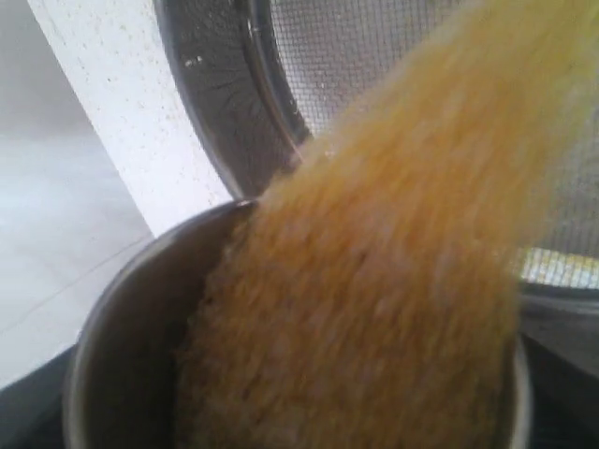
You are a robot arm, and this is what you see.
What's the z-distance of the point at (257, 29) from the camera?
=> About 7.6 inches.
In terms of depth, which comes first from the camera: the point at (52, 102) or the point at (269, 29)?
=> The point at (269, 29).
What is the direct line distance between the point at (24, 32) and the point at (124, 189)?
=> About 6.7 inches.
